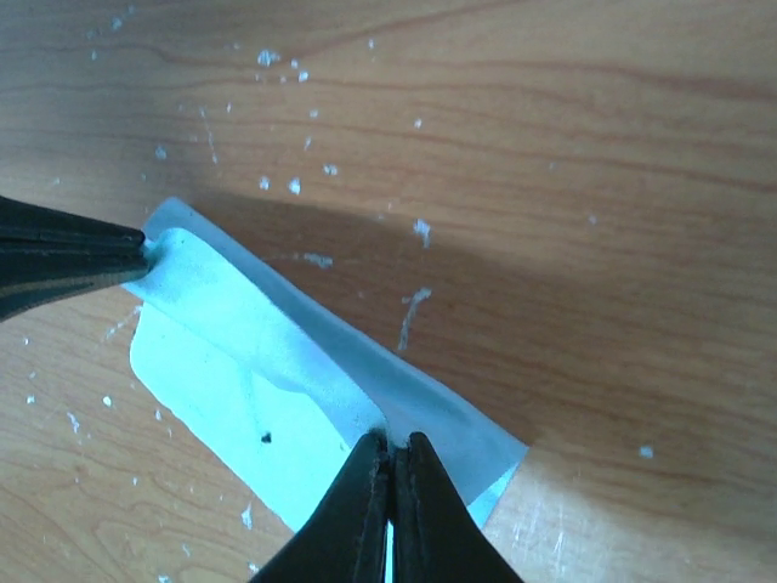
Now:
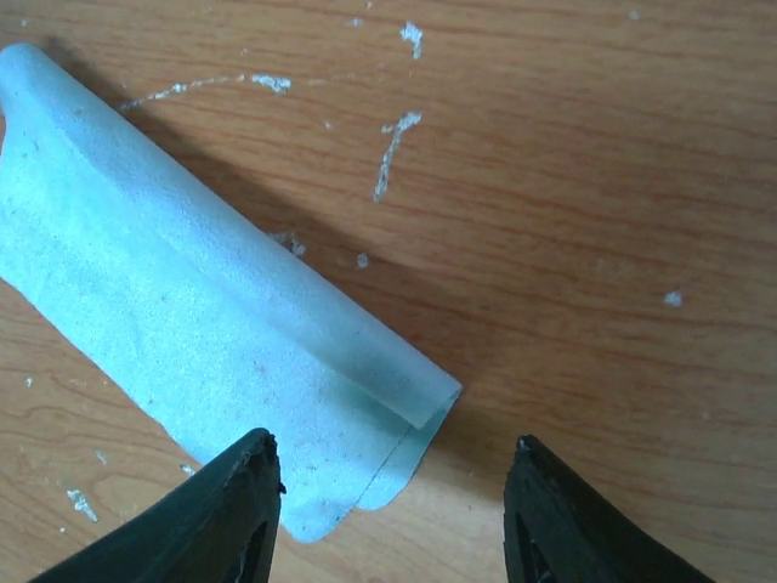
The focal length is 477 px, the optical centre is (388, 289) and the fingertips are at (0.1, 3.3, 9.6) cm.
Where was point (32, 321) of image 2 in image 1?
[139, 432]
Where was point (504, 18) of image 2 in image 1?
[491, 219]
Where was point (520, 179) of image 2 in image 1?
[511, 344]
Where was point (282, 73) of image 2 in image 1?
[326, 253]
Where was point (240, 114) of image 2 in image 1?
[295, 283]
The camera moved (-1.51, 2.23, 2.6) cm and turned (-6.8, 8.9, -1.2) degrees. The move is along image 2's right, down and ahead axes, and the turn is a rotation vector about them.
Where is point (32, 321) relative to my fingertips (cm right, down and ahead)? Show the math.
Same point in image 1: (139, 432)
Lens distortion: small
Without the rotation = (139, 432) rotated by (6.8, -8.9, 1.2) degrees = (42, 377)
Shift in y = 377 - 321 = 56 px
Pixels from centre = 377 - 289 = 88 px
Depth = (focal length × move down - pixels from centre × move ahead) / shift = (477 × 2.23 - 88 × 2.6) / 56 = (1063.71 - 228.8) / 56 = 834.91 / 56 = 14.9 cm
Right of the camera ≈ -11.3 cm
Down from the camera ≈ 1.0 cm
Offset = (right, down, depth) - fingertips = (-11.3, 1.0, 14.9) - (0.1, 3.3, 9.6) = (-11.4, -2.3, 5.3) cm
Is that point where the fingertips would close? no
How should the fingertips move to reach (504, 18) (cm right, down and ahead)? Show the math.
Same point in image 1: (491, 219)
Lens distortion: small
Without the rotation = (491, 219) rotated by (6.8, -8.9, 1.2) degrees = (419, 163)
Shift in y = 163 - 18 = 145 px
Pixels from centre = 163 - 289 = -126 px
Depth = (focal length × move down - pixels from centre × move ahead) / shift = (477 × 2.23 - (-126) × 2.6) / 145 = (1063.71 - (-327.6)) / 145 = 1391.31 / 145 = 9.6 cm
Right of the camera = (x - centre x) × depth / focal length = (504 - 388) × 9.6 / 477 = 2.3 cm
Down from the camera = (y - centre y) × depth / focal length = (18 - 289) × 9.6 / 477 = -5.5 cm
Offset = (right, down, depth) - fingertips = (2.3, -5.5, 9.6) - (0.1, 3.3, 9.6) = (2.2, -8.8, 0.0) cm
Is that point where the fingertips would close? no
